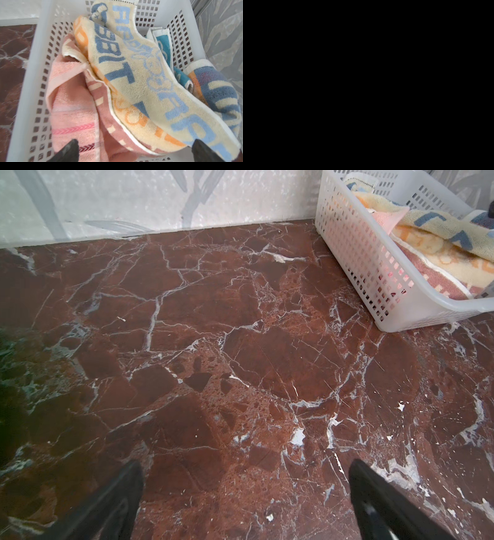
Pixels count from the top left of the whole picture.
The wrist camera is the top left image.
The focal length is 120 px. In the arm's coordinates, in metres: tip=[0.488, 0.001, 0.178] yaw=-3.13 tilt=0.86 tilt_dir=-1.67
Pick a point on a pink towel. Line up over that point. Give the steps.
Pink towel: at (71, 109)
Where the gripper would land: (125, 137)
Error right in the image ≈ -0.080 m
Error up in the image ≈ 0.036 m
Image right, in the arm's axes = (cos(yaw), sin(yaw)) = (cos(-3.13), sin(-3.13)) = (-1.000, -0.012)
Image up, in the arm's axes = (-sin(yaw), cos(yaw)) = (0.012, -1.000)
Move = error right × image right + error up × image up = -0.080 × (-1.000, -0.012) + 0.036 × (0.012, -1.000) = (0.080, -0.035) m
Goal = tip + move = (0.488, 0.001) + (0.080, -0.035) = (0.568, -0.034) m
Distance to move = √(0.080² + (-0.035)²) = 0.087 m
Lined up already (within 0.02 m)? 0.087 ≥ 0.02, so no
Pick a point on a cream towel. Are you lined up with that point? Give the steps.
Cream towel: at (152, 82)
Where the gripper would land: (125, 137)
Error right in the image ≈ 0.037 m
Error up in the image ≈ 0.070 m
Image right, in the arm's axes = (cos(yaw), sin(yaw)) = (cos(-3.13), sin(-3.13)) = (-1.000, -0.012)
Image up, in the arm's axes = (-sin(yaw), cos(yaw)) = (0.012, -1.000)
Move = error right × image right + error up × image up = 0.037 × (-1.000, -0.012) + 0.070 × (0.012, -1.000) = (-0.036, -0.070) m
Goal = tip + move = (0.488, 0.001) + (-0.036, -0.070) = (0.452, -0.069) m
Distance to move = √((-0.036)² + (-0.070)²) = 0.079 m
Lined up (within 0.02 m)? 0.079 ≥ 0.02, so no
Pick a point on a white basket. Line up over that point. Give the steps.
White basket: at (38, 71)
Where the gripper would land: (125, 137)
Error right in the image ≈ -0.119 m
Error up in the image ≈ 0.077 m
Image right, in the arm's axes = (cos(yaw), sin(yaw)) = (cos(-3.13), sin(-3.13)) = (-1.000, -0.012)
Image up, in the arm's axes = (-sin(yaw), cos(yaw)) = (0.012, -1.000)
Move = error right × image right + error up × image up = -0.119 × (-1.000, -0.012) + 0.077 × (0.012, -1.000) = (0.120, -0.076) m
Goal = tip + move = (0.488, 0.001) + (0.120, -0.076) = (0.608, -0.075) m
Distance to move = √(0.120² + (-0.076)²) = 0.142 m
Lined up already (within 0.02 m)? 0.142 ≥ 0.02, so no
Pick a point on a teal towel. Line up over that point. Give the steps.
Teal towel: at (164, 43)
Where the gripper would land: (125, 137)
Error right in the image ≈ 0.088 m
Error up in the image ≈ 0.178 m
Image right, in the arm's axes = (cos(yaw), sin(yaw)) = (cos(-3.13), sin(-3.13)) = (-1.000, -0.012)
Image up, in the arm's axes = (-sin(yaw), cos(yaw)) = (0.012, -1.000)
Move = error right × image right + error up × image up = 0.088 × (-1.000, -0.012) + 0.178 × (0.012, -1.000) = (-0.086, -0.179) m
Goal = tip + move = (0.488, 0.001) + (-0.086, -0.179) = (0.402, -0.178) m
Distance to move = √((-0.086)² + (-0.179)²) = 0.199 m
Lined up already (within 0.02 m)? 0.199 ≥ 0.02, so no
